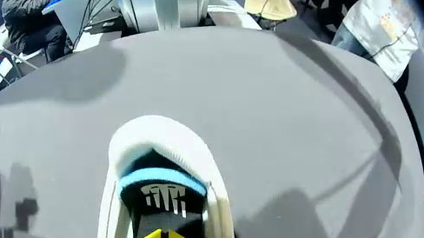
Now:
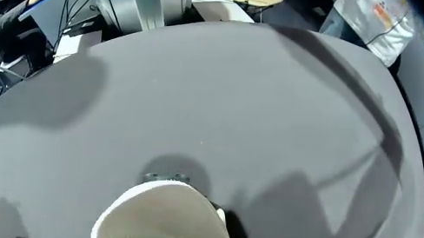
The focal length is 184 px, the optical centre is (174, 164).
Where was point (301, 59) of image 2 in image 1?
[302, 63]
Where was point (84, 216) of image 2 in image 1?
[92, 181]
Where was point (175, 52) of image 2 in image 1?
[188, 50]
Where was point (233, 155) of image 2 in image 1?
[233, 136]
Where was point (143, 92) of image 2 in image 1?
[158, 80]
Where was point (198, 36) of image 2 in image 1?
[209, 38]
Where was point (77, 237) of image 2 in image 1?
[82, 200]
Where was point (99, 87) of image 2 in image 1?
[119, 73]
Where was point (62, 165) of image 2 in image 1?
[78, 136]
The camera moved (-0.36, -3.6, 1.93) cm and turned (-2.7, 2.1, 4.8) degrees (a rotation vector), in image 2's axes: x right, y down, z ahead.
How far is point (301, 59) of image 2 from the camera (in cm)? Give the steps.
Match in image 1: (302, 63)
Lens distortion: too large to triangulate
Depth ≈ 20.6 cm
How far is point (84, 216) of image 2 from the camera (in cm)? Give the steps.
Match in image 1: (92, 181)
Lens distortion: too large to triangulate
Depth ≈ 16.8 cm
